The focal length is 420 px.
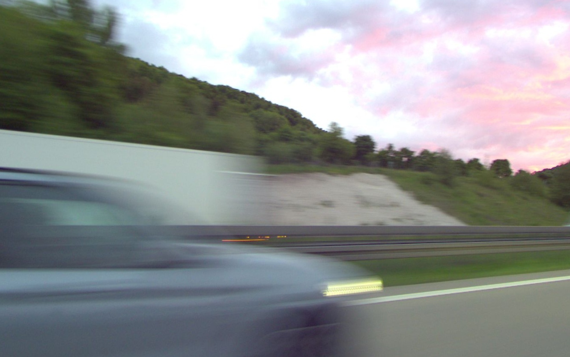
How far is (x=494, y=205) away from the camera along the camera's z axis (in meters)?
60.2

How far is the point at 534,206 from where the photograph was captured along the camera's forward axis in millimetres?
73002

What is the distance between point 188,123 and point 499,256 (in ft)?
149

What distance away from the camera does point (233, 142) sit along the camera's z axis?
50.3 metres

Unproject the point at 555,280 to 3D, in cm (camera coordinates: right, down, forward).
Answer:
(640, 233, 1001)

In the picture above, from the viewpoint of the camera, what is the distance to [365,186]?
5997 centimetres

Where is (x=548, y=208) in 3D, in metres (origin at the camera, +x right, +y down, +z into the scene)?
(45.64, 5.06, 74.14)

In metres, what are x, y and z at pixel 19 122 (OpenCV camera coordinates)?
(-23.79, -4.74, 37.56)

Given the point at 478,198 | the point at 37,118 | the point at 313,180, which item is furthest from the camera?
the point at 478,198

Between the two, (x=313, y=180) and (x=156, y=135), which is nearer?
(x=156, y=135)

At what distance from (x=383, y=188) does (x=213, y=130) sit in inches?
997

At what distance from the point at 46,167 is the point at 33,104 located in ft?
97.6

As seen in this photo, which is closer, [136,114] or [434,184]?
[136,114]

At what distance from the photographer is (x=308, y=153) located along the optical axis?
230ft

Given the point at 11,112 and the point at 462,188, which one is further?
the point at 462,188

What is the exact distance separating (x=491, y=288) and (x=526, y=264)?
442 centimetres

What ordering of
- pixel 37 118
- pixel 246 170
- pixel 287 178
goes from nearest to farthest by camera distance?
pixel 246 170 < pixel 287 178 < pixel 37 118

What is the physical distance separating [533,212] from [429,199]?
22.2m

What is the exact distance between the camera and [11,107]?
37.4 m

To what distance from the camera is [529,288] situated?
29.0ft

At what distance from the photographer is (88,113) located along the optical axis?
42954mm

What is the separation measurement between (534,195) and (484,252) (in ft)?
265

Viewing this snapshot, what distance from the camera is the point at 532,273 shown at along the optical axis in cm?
1122
